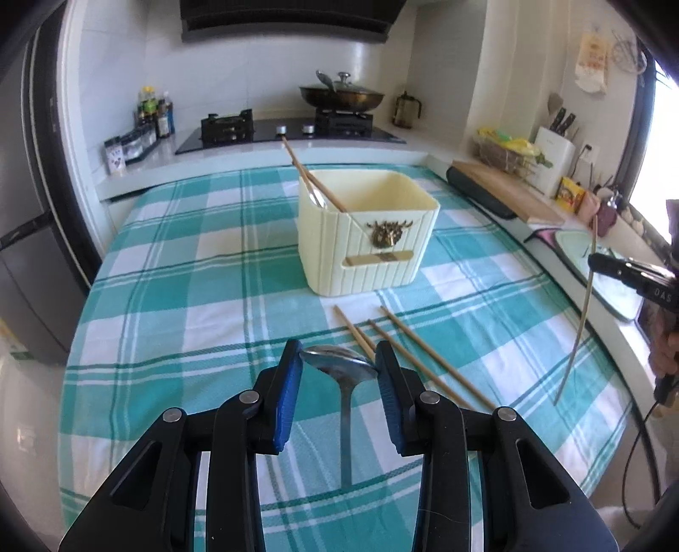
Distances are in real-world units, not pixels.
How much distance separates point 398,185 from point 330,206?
11.1 centimetres

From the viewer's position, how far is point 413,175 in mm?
702

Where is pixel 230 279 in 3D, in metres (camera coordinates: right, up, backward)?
(-0.149, 0.002, -0.344)

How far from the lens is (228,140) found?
0.682 m

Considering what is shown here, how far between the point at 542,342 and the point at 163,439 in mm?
453

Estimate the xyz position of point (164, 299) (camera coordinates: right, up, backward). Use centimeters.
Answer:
(-23.6, -2.5, -30.3)

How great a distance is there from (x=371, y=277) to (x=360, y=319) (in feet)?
0.182

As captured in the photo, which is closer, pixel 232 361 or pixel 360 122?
pixel 232 361

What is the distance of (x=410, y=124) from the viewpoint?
3.516ft

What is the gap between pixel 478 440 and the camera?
0.059 metres

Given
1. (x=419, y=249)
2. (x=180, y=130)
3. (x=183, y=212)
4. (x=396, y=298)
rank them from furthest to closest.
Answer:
(x=180, y=130), (x=183, y=212), (x=396, y=298), (x=419, y=249)

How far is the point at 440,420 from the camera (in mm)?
62

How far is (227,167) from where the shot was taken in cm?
59.6

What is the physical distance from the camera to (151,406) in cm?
19.9

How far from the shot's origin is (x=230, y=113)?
925mm

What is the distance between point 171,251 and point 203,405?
0.280m

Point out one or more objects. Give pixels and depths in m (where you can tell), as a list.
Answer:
- cream ribbed utensil holder (367, 232): 0.280 m
- table (191, 276): 0.340 m
- metal spoon (344, 384)
- gas hob (289, 128)

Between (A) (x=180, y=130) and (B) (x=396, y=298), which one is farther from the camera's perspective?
(A) (x=180, y=130)
